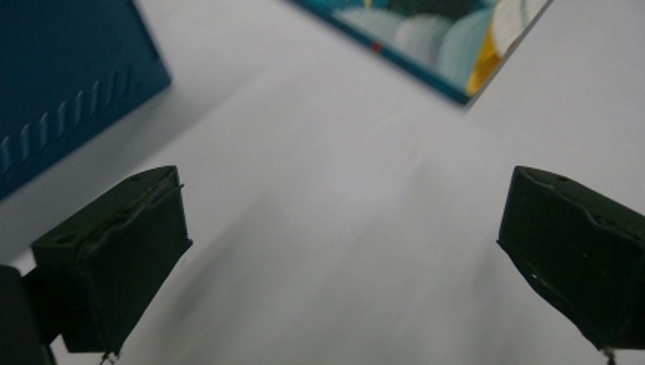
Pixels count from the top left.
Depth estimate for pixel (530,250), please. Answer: 0.07m
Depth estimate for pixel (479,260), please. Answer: 0.12m
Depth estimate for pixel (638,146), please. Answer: 0.15m
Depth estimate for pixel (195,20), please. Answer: 0.16m
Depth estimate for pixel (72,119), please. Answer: 0.12m
